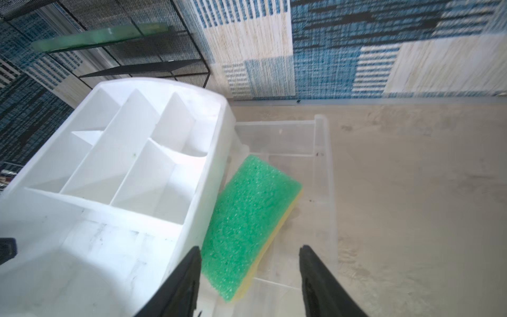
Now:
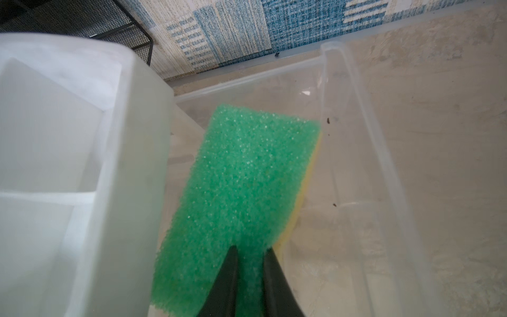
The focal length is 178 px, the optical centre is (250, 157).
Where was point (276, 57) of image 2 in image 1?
[298, 103]
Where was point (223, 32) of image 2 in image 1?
[262, 77]
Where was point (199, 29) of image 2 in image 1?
[245, 72]
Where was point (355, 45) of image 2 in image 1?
[356, 109]
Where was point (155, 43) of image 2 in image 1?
[211, 74]
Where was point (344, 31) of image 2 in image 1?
[351, 96]
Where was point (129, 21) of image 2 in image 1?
[199, 57]
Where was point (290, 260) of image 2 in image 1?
[278, 252]
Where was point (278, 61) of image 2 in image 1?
[298, 106]
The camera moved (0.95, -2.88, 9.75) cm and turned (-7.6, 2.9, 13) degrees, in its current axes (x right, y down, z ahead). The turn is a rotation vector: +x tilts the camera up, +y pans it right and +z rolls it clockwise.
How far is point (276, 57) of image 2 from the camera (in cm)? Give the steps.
In image 1: (298, 103)
Lens distortion: small, but non-square pixels can throw off triangulation
Depth by eye ≈ 38.9 cm
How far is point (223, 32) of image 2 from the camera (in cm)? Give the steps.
In image 1: (262, 77)
Lens distortion: small, but non-square pixels can throw off triangulation
Depth by eye ≈ 36.9 cm
